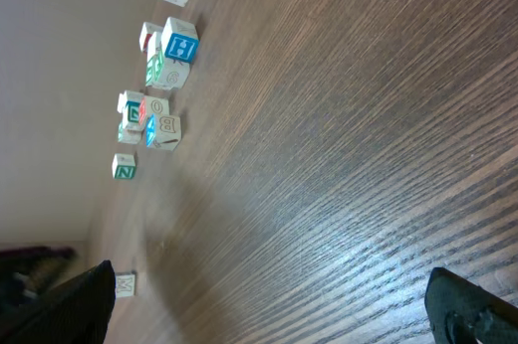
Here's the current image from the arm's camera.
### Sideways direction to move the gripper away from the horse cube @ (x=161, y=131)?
Right.

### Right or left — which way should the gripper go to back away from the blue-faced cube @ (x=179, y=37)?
Right.

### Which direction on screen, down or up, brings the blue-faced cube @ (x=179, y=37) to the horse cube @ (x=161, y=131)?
Down.

